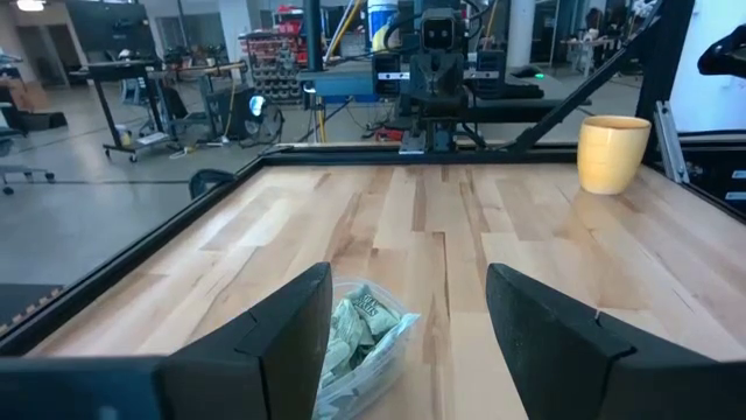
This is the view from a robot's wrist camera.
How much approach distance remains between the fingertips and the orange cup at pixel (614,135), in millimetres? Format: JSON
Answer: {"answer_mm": 332}
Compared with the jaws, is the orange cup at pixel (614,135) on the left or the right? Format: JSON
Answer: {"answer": "right"}
